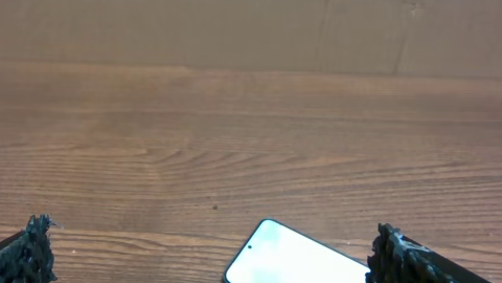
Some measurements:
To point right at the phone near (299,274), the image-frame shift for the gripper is down.
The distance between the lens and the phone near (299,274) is 258 mm.
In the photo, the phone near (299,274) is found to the right of the gripper.
